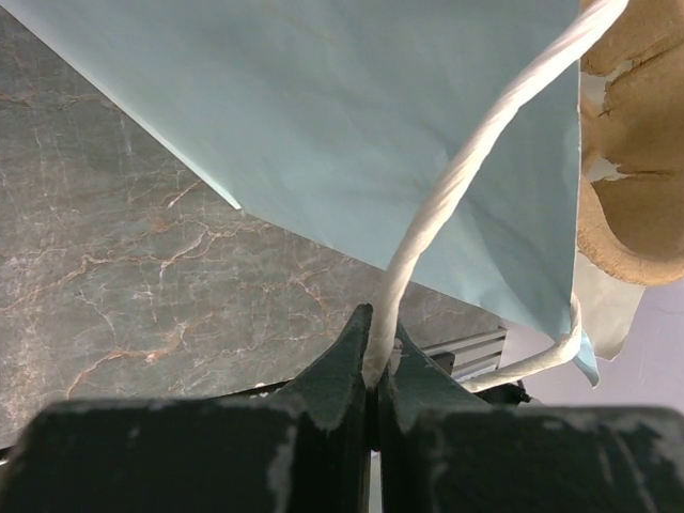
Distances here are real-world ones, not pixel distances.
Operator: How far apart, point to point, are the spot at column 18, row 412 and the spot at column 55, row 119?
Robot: ~16.6 centimetres.
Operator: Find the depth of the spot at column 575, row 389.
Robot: ~74.5 centimetres.
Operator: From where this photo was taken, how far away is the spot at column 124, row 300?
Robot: ~30.5 centimetres.
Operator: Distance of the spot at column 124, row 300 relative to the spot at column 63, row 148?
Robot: ~9.8 centimetres.
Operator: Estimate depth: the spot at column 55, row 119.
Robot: ~25.5 centimetres.
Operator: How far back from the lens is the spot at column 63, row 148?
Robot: ~26.1 centimetres.
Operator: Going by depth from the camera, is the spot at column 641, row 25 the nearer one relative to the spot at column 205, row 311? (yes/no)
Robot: Yes.
